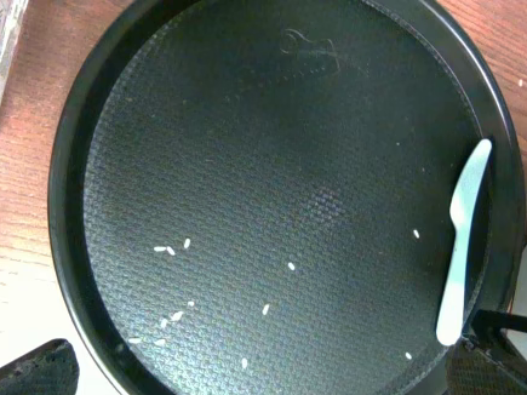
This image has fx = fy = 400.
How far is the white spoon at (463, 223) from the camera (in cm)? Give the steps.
Real span ≈ 16.9 cm
Endpoints: (443, 344), (476, 146)
Apparent span = √((476 - 443)² + (344 - 146)²) = 201 px
Distance = focal length · real span / apparent span = 400 · 16.9 / 201 = 33.6 cm
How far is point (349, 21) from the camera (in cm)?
29.7
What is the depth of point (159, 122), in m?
0.249
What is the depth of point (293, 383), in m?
0.279
